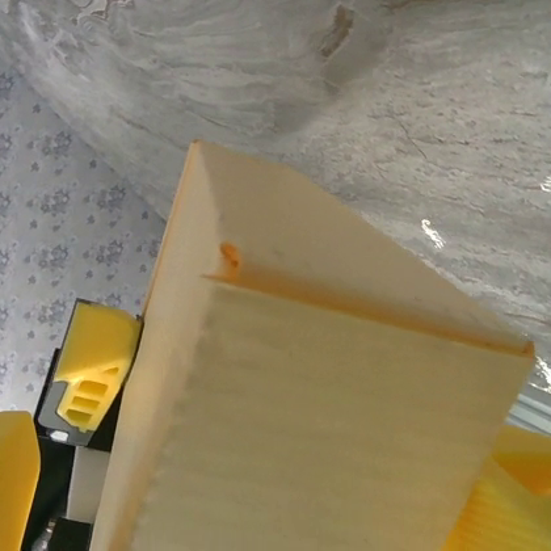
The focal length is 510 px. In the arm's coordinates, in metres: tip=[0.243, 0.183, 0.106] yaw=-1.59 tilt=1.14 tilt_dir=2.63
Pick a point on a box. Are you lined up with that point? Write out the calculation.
Box: at (310, 382)
Going straight down, the gripper lands at: (535, 82)
Gap right in the image ≈ 0.000 m
Gap up in the image ≈ 0.039 m (measured parallel to the ground, though from here the point appears below the landing spot)
Image right, in the arm's axes = (cos(yaw), sin(yaw)) = (cos(-1.59), sin(-1.59)) = (-0.019, -1.000)
Image up, in the arm's axes = (-sin(yaw), cos(yaw)) = (1.000, -0.019)
Move = gap right × image right + gap up × image up = 0.000 × (-0.019, -1.000) + 0.039 × (1.000, -0.019) = (0.039, -0.001) m
New position = tip + move = (0.243, 0.183) + (0.039, -0.001) = (0.282, 0.182) m
Distance to move = √(0.039² + (-0.001)²) = 0.039 m
Lined up (within 0.02 m)? 0.039 ≥ 0.02, so no
